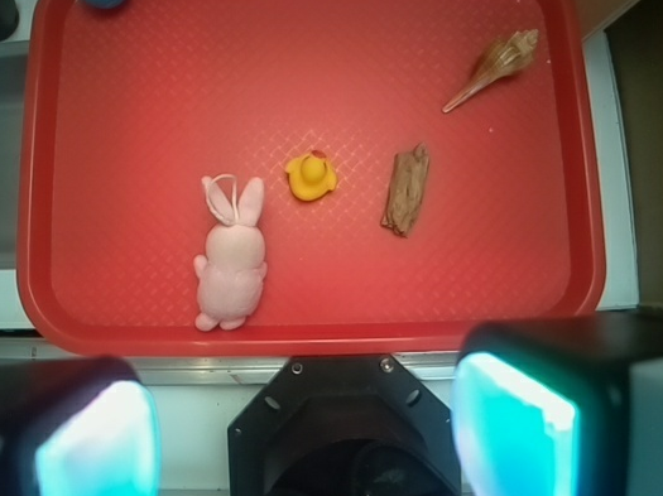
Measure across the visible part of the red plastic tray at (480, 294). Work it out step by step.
Actual span ≈ 40.5 cm
Edges: (22, 148), (594, 148)
Span in pixels = 594 - 22 = 572 px
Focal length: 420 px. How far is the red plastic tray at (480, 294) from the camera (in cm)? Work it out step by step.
Distance from the camera = focal length × actual span / span in pixels = 420 × 40.5 / 572 = 29.7 cm
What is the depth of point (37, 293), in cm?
27.5
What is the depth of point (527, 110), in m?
0.30
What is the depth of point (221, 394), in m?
0.28
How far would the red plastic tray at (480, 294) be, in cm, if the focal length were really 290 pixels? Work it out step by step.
Distance from the camera = focal length × actual span / span in pixels = 290 × 40.5 / 572 = 20.5 cm
